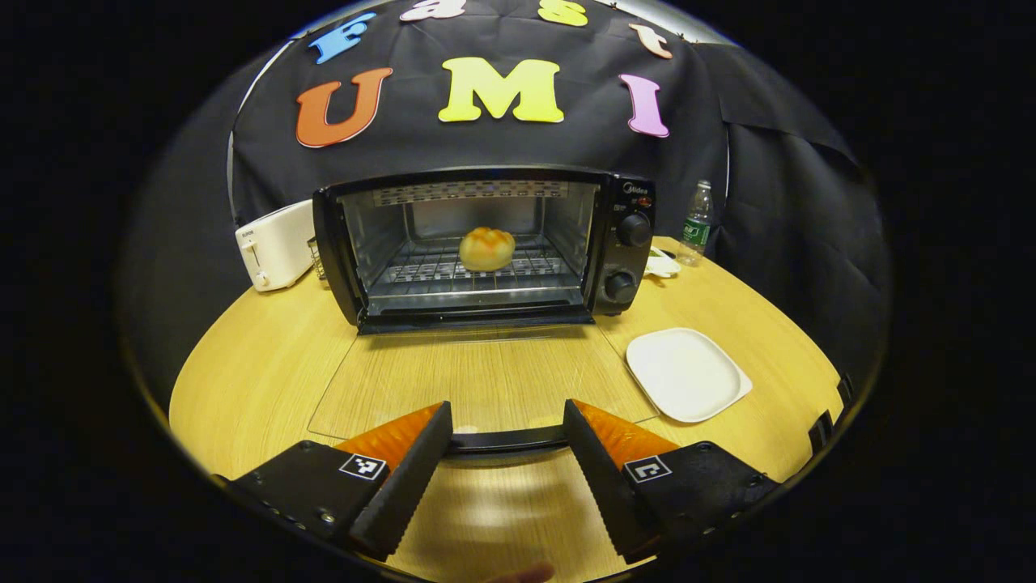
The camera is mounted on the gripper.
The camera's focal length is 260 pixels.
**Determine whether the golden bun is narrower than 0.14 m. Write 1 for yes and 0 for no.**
1

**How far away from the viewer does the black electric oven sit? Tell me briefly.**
Estimated at 0.216 m.

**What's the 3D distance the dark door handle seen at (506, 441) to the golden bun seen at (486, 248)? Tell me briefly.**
Best guess: 0.223 m.

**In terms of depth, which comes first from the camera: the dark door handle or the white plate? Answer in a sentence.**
The dark door handle is closer to the camera.

